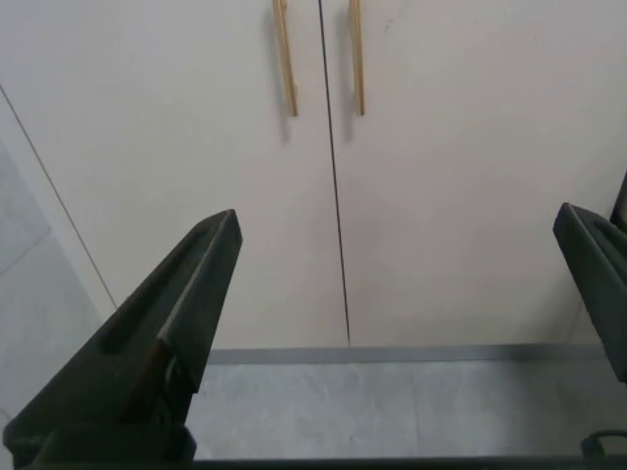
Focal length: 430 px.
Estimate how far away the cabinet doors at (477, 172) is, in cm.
61.9
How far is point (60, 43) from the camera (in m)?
0.48
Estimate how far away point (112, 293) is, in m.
0.71
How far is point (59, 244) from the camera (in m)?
0.64
